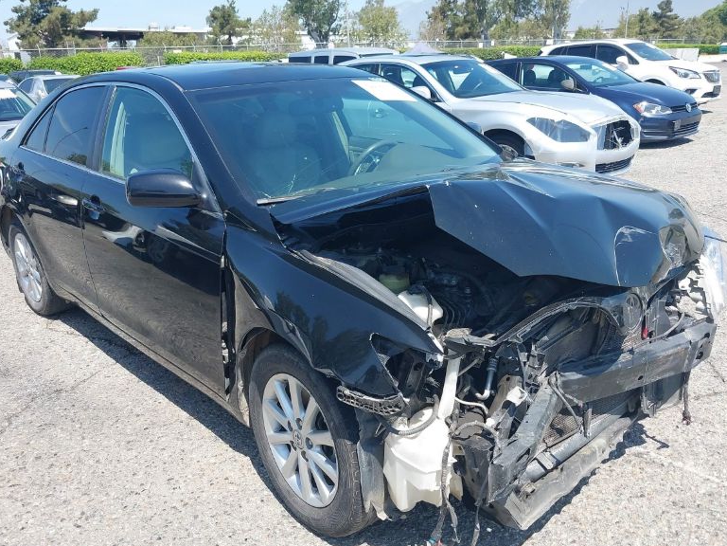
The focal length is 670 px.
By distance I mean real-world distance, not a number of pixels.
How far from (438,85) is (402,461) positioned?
25.5 feet

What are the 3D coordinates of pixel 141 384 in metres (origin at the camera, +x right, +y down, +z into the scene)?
(-1.37, 0.69, 4.10)

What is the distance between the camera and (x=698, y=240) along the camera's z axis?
2.93 m

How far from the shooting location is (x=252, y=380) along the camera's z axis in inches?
114

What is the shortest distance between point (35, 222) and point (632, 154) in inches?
288

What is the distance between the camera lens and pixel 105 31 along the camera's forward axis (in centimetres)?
6898

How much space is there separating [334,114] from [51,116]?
219cm

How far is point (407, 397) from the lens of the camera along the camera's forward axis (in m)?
2.33

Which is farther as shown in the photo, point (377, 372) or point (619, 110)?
point (619, 110)

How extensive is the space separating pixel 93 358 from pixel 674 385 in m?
3.54

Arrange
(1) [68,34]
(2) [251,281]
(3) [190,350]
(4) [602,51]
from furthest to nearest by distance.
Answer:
1. (1) [68,34]
2. (4) [602,51]
3. (3) [190,350]
4. (2) [251,281]

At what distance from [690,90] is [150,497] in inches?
588

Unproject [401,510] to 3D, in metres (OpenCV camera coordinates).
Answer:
(0.14, 0.88, 2.46)

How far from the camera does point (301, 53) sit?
16361 mm

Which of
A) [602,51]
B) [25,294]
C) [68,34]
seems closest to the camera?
[25,294]

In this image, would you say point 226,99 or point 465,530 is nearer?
point 465,530

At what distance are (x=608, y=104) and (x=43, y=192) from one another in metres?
7.57

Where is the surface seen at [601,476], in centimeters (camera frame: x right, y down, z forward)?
(109, 93, 307)

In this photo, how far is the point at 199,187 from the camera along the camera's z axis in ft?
9.99

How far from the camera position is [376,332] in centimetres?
229

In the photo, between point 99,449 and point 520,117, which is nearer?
point 99,449

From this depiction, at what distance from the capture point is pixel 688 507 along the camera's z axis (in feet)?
9.33

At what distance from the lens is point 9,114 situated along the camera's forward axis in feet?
31.3
